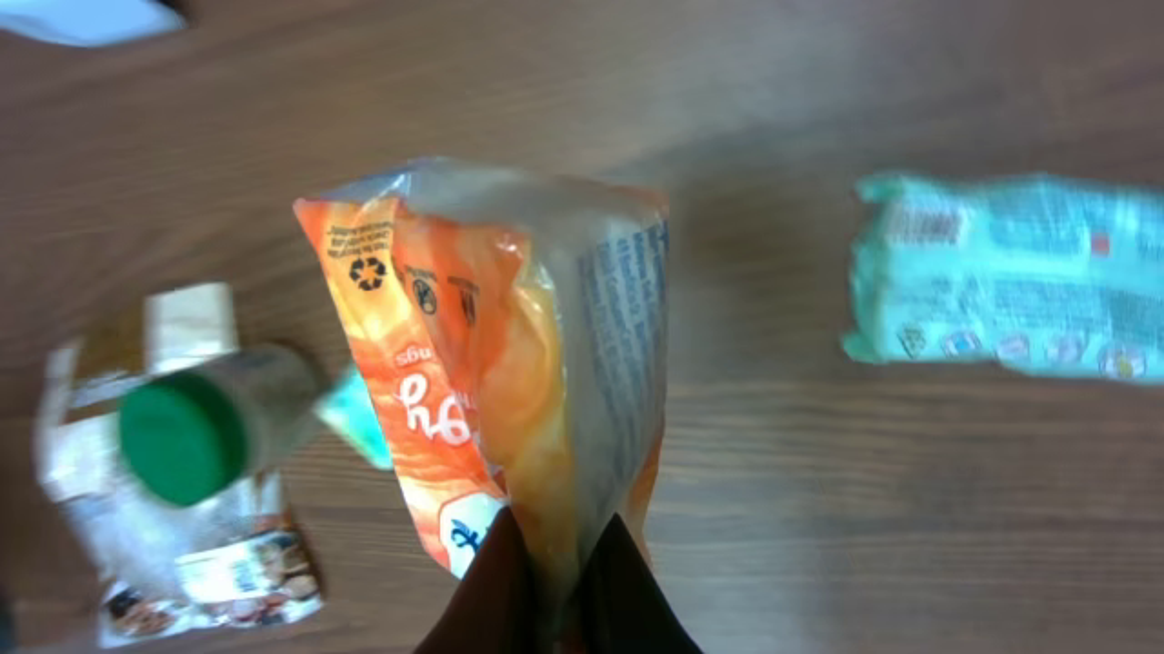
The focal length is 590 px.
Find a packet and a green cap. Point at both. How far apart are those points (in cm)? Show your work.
Packet: pixel (1008, 264), depth ≈ 22.2 cm
Green cap: pixel (179, 418), depth ≈ 27.7 cm
Gap across the image ≈ 35.9 cm
Depth gap = 27.7 - 22.2 = 5.5 cm
Total distance = √(gap across the image² + depth gap²) = √(35.9² + 5.5²) = 36.3 cm
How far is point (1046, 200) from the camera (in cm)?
21.4
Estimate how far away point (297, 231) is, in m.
0.334
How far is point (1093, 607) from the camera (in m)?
0.266
